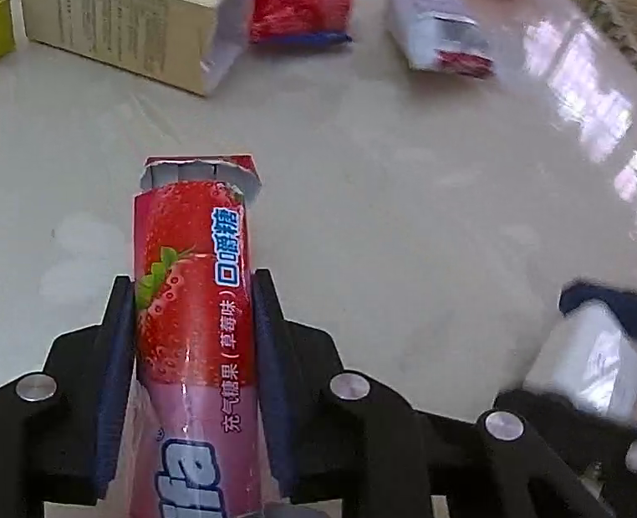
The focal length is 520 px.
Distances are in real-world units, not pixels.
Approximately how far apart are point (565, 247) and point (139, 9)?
8.62 inches

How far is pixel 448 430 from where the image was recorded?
8.5 cm

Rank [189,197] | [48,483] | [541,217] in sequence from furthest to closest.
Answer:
1. [541,217]
2. [189,197]
3. [48,483]

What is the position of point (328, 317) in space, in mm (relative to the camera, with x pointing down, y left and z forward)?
(20, -4, 174)

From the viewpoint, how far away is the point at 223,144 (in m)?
0.199

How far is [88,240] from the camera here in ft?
0.522

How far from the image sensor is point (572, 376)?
13.7 centimetres

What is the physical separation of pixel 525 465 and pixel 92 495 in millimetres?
65

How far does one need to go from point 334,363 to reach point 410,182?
0.140m

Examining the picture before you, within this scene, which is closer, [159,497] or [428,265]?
[159,497]

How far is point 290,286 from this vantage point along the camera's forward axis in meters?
0.175

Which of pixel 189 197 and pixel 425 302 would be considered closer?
pixel 189 197

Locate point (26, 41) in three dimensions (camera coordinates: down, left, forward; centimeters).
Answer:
(-10.1, 13.5, 19.7)

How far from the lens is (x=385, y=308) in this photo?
182mm

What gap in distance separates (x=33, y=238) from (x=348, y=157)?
0.428ft

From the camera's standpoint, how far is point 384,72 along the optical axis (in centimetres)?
25.8

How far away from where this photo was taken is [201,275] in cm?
10.8

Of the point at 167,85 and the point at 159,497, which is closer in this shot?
the point at 159,497

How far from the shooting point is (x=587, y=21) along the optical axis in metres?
0.417

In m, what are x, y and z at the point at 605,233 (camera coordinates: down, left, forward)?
(-0.007, -0.157, 0.247)

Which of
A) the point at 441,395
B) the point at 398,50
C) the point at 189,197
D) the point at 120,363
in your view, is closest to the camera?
the point at 120,363

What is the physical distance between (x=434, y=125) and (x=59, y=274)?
18.5 cm

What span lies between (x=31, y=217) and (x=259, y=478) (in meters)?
0.119
